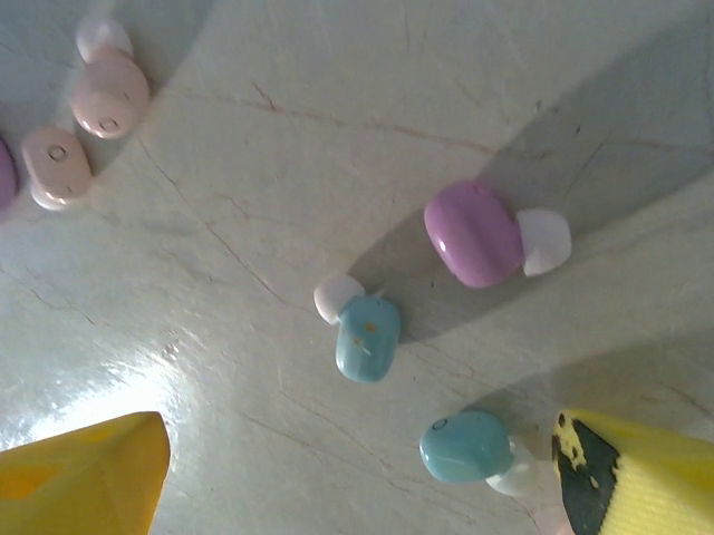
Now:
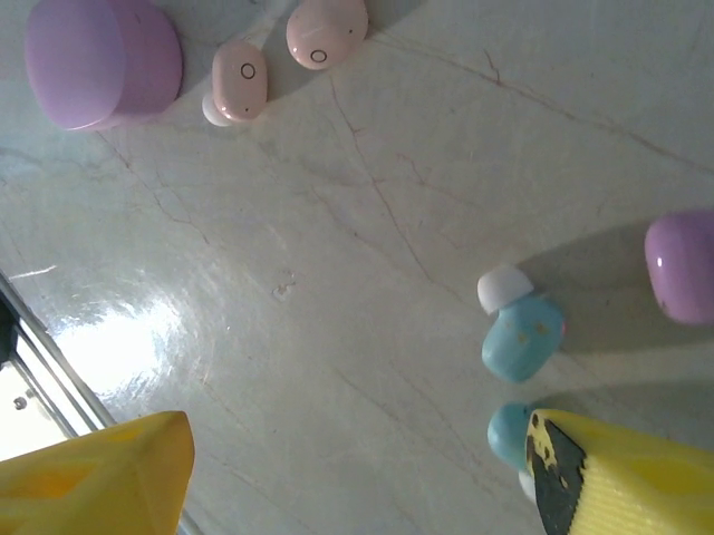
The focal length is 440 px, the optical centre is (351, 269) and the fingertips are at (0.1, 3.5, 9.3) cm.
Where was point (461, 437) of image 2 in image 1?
[366, 446]
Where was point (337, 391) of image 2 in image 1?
[250, 433]
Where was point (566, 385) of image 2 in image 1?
[429, 370]
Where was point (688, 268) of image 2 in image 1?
[458, 236]
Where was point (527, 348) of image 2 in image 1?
[364, 348]
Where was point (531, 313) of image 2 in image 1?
[361, 314]
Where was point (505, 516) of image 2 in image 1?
[429, 510]
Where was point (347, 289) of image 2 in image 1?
[222, 333]
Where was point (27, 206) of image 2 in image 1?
out of view
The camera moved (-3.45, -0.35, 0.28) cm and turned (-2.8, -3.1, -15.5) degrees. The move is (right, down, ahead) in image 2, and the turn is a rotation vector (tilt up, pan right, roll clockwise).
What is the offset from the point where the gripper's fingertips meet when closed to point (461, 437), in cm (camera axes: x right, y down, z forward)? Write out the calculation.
Same point in image 1: (366, 446)
Lens distortion: small
With the camera's turn undone = (366, 446) rotated by (2.8, 3.1, 15.5) degrees = (345, 423)
Shift in x = 345 - 461 = -116 px
Pixels from centre = 345 - 351 = -6 px
Depth = (focal length * move right - pixels from centre * move ahead) / shift = (440 * (-3.45) - (-6) * 0.28) / (-116) = (-1518 - (-1.68)) / (-116) = -1516.32 / (-116) = 13.1 cm
Right of the camera = (x - centre x) * depth / focal length = (461 - 351) * 13.1 / 440 = 3.3 cm
Down from the camera = (y - centre y) * depth / focal length = (437 - 269) * 13.1 / 440 = 5.0 cm
Offset = (right, down, depth) - fingertips = (3.3, 5.0, 13.1) - (0.1, 3.5, 9.3) = (3.2, 1.5, 3.8) cm
Would closing now pinch that exact spot? no
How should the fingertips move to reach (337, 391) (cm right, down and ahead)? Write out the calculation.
Same point in image 1: (250, 433)
Lens distortion: small
With the camera's turn undone = (250, 433) rotated by (2.8, 3.1, 15.5) degrees = (240, 379)
Shift in x = 240 - 337 = -97 px
Pixels from centre = 240 - 351 = -111 px
Depth = (focal length * move right - pixels from centre * move ahead) / shift = (440 * (-3.45) - (-111) * 0.28) / (-97) = (-1518 - (-31.08)) / (-97) = -1486.92 / (-97) = 15.3 cm
Right of the camera = (x - centre x) * depth / focal length = (337 - 351) * 15.3 / 440 = -0.5 cm
Down from the camera = (y - centre y) * depth / focal length = (391 - 269) * 15.3 / 440 = 4.2 cm
Offset = (right, down, depth) - fingertips = (-0.5, 4.2, 15.3) - (0.1, 3.5, 9.3) = (-0.6, 0.7, 6.0) cm
Would closing now pinch that exact spot? no
